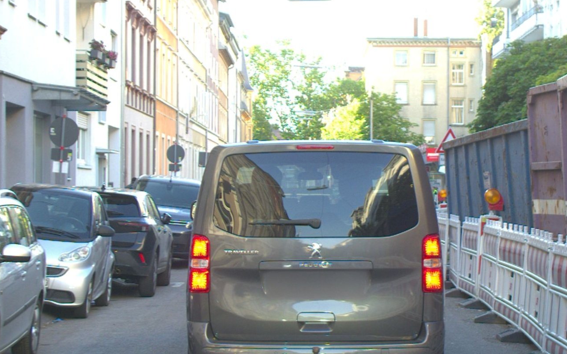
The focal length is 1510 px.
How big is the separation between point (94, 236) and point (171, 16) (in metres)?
42.0

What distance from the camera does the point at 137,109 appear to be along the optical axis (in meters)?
48.6

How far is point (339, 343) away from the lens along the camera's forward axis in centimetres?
1008

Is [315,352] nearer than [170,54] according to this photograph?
Yes

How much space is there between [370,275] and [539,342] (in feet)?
18.2

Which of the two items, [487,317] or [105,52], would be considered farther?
[105,52]

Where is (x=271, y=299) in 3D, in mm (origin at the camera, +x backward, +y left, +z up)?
(-10074, 78, -813)

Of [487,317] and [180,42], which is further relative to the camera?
[180,42]

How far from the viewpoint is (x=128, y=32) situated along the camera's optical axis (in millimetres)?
46808

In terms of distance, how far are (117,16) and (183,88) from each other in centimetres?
2169

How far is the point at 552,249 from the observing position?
14290 mm

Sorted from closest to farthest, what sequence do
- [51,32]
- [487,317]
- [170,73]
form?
[487,317] → [51,32] → [170,73]

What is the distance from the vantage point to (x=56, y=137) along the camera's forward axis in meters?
32.2

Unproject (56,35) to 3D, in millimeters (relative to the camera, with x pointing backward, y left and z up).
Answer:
(-33141, 4974, 3085)

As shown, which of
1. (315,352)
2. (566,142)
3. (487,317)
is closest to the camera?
(315,352)

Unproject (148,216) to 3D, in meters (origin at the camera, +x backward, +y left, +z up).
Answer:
(-21.51, 1.93, -0.57)

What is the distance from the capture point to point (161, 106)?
56.1 meters

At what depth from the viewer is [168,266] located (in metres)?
22.0

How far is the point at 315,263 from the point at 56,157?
74.2 feet

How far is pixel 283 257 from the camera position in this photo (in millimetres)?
10100

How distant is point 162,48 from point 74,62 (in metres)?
21.7

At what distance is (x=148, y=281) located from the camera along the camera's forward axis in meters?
21.7

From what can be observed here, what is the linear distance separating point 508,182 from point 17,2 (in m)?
12.1
